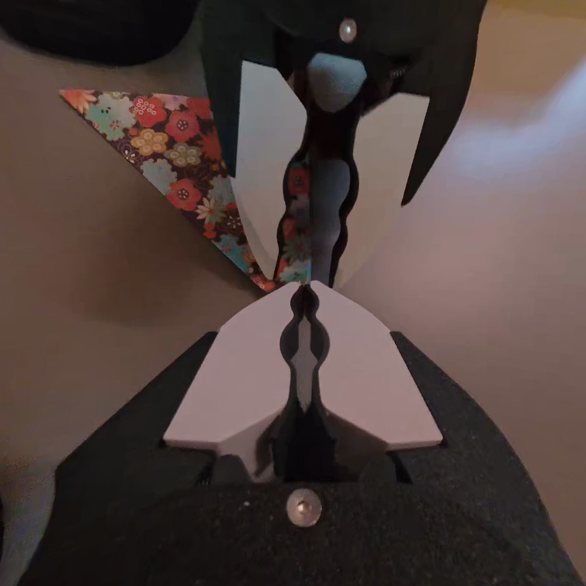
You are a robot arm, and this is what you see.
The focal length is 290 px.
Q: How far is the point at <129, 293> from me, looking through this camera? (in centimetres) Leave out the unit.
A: 17.5
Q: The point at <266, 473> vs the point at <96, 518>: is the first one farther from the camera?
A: Yes.
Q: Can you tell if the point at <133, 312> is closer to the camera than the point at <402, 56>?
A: No.
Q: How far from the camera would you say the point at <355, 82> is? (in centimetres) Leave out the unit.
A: 15.2
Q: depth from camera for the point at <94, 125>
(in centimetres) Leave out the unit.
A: 19.5
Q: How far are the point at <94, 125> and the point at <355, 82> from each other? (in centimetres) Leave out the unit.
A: 16.1
